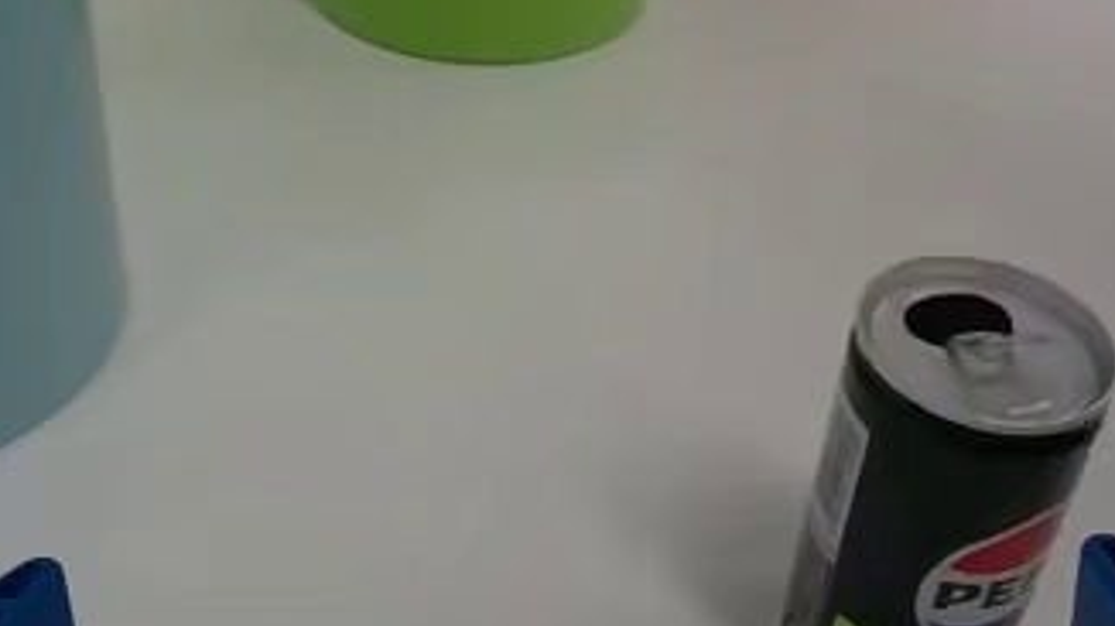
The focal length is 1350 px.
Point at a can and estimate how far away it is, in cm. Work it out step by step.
Location: (945, 501)
Opposite edges: (819, 467), (1059, 535)
Size in pixels = sqrt((1059 - 819)^2 + (535 - 467)^2) = 249 px
Actual size ≈ 5.0 cm
Distance = focal length * actual size / size in pixels = 1350 * 5.0 / 249 = 27.1 cm
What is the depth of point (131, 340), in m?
0.405
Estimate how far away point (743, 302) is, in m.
0.436
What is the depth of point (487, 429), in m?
0.384
